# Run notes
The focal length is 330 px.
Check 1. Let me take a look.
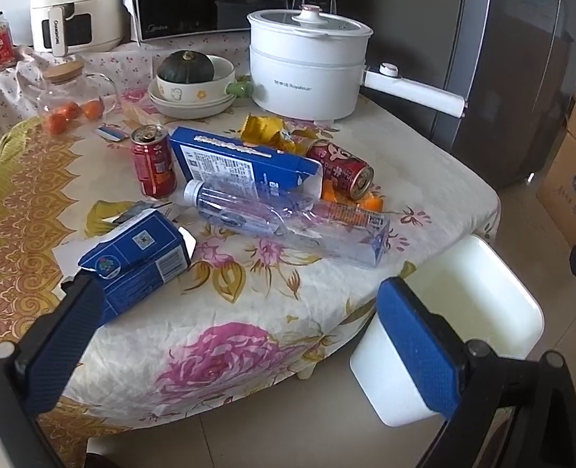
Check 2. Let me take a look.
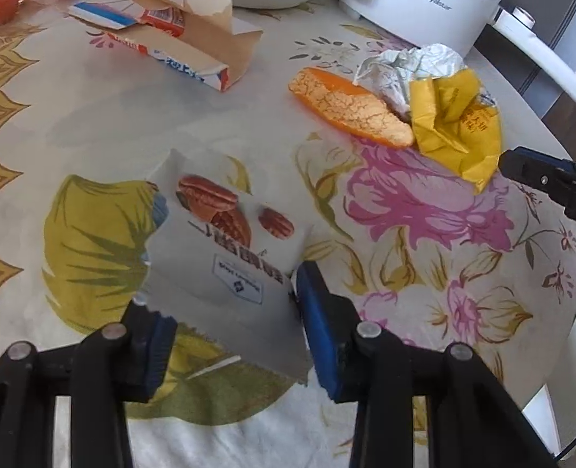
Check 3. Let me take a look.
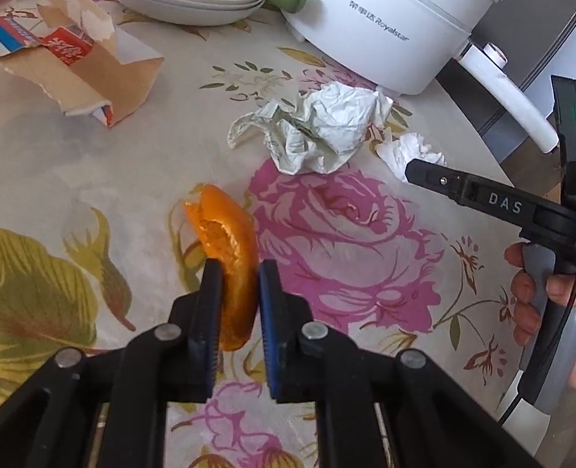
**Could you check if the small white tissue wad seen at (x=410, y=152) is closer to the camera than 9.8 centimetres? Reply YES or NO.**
NO

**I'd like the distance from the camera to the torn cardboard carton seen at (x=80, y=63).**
approximately 17.5 centimetres

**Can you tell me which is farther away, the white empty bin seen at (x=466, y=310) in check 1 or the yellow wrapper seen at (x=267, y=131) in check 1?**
the white empty bin

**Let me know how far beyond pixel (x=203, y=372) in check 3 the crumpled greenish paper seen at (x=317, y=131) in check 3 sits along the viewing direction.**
approximately 11.3 centimetres

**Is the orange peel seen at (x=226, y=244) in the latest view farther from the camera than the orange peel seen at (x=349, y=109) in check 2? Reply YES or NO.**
NO

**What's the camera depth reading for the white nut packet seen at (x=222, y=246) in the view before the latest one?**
approximately 9.6 centimetres

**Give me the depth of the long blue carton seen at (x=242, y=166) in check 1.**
approximately 34.6 centimetres

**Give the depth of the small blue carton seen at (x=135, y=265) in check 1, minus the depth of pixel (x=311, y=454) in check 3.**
12.6 centimetres

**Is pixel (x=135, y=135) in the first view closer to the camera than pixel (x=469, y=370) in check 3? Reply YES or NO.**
NO

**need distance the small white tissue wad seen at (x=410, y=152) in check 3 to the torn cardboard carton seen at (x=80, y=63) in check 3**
approximately 26.1 centimetres

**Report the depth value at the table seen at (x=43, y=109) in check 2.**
approximately 15.5 centimetres

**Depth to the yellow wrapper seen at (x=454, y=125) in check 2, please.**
approximately 20.0 centimetres

